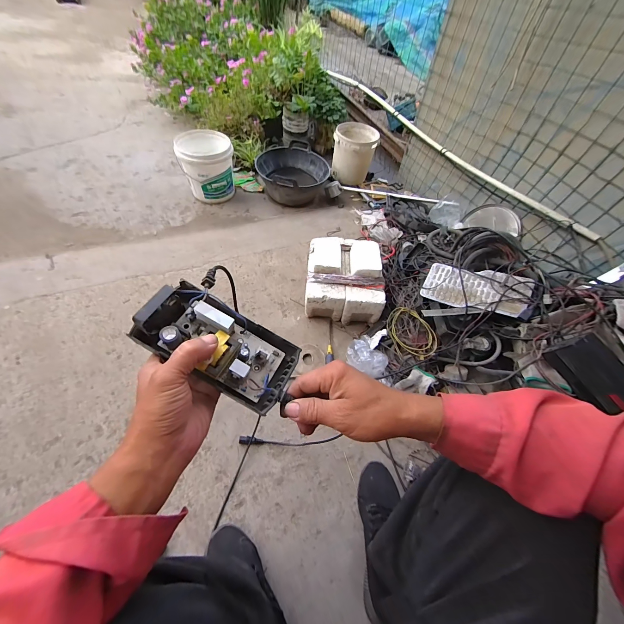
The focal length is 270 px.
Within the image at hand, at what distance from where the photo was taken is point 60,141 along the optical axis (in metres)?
1.441

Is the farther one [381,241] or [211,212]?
[211,212]

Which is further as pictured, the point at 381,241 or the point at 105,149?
the point at 105,149

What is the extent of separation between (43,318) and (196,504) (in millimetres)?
733

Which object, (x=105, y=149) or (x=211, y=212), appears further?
(x=105, y=149)

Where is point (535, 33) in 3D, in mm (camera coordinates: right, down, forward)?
(623, -780, 743)

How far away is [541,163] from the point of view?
794mm

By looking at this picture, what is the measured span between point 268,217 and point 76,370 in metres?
0.946

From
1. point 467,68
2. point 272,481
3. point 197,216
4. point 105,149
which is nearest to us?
point 272,481

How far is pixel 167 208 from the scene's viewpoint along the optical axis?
1269 mm

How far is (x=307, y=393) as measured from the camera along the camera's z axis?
0.936 ft

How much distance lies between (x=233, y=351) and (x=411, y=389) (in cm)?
62.1

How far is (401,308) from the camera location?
0.846 metres

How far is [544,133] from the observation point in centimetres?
77.3

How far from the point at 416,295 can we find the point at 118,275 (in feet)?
3.400

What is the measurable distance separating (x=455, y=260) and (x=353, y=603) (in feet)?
2.897

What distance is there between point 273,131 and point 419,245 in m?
1.182

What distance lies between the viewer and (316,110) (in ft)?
4.780

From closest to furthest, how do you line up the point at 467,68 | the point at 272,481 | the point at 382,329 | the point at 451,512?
the point at 451,512
the point at 272,481
the point at 382,329
the point at 467,68

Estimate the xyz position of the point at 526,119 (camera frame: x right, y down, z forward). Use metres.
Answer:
(0.654, -0.588, 0.812)

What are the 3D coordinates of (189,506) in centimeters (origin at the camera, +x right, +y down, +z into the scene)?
(-27.1, 42.9, 58.7)

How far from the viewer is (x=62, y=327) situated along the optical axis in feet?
2.656

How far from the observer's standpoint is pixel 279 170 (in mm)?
1363
